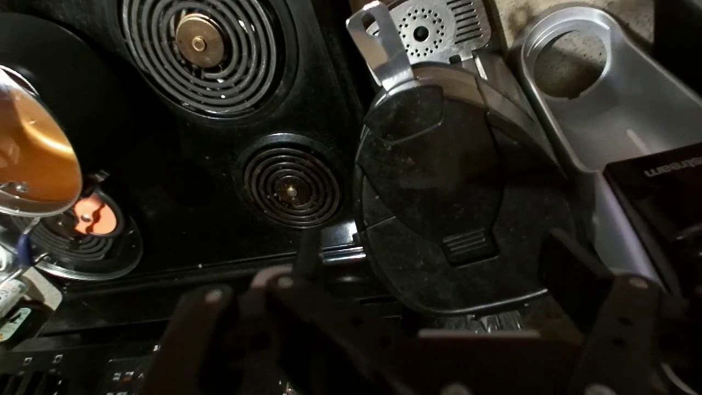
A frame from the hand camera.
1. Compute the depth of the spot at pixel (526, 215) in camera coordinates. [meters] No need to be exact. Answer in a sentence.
The distance between the lens and the spot at pixel (526, 215) is 0.28 m.
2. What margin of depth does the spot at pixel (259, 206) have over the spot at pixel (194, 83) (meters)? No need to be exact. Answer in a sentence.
How much farther the spot at pixel (259, 206) is than the spot at pixel (194, 83) from the camera: 0.12 m.
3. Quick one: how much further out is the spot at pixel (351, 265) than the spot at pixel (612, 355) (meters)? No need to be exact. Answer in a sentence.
From the camera, the spot at pixel (351, 265) is more distant than the spot at pixel (612, 355) by 0.61 m.
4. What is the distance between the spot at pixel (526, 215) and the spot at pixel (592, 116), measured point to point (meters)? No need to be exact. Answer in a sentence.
The real-world distance between the spot at pixel (526, 215) and the spot at pixel (592, 116) is approximately 0.26 m.
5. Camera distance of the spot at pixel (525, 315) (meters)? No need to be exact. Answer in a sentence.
The spot at pixel (525, 315) lies at roughly 0.66 m from the camera.
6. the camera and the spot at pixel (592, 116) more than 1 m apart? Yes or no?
No
